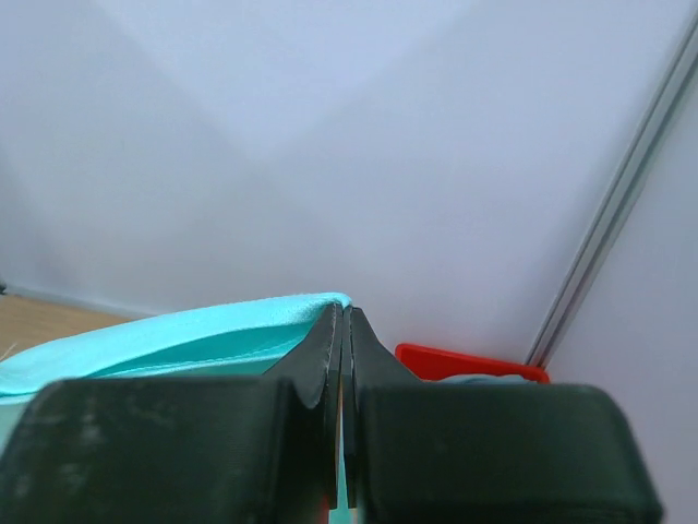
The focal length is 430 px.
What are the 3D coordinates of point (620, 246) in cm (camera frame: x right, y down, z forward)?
(41.0, -2.3, 64.4)

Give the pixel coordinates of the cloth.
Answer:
(176, 334)

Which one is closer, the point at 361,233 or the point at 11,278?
the point at 361,233

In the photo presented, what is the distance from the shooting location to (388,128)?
25.24 inches

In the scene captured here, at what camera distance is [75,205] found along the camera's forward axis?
823 millimetres

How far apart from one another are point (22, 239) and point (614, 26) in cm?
112.2

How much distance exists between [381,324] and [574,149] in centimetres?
45.9

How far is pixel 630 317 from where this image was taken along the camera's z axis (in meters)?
0.58

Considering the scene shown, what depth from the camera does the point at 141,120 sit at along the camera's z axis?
2.299 ft

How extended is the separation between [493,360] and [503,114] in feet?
1.50

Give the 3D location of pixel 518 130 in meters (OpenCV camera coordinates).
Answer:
(0.242, -0.188, 0.611)

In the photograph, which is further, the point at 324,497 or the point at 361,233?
the point at 361,233

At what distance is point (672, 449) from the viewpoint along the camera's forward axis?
46.3 centimetres

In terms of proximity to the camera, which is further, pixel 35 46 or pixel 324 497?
pixel 35 46

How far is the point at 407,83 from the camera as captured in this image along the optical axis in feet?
1.98

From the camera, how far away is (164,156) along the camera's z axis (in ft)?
2.40

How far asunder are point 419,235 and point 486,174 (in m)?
0.15

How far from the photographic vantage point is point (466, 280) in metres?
0.76
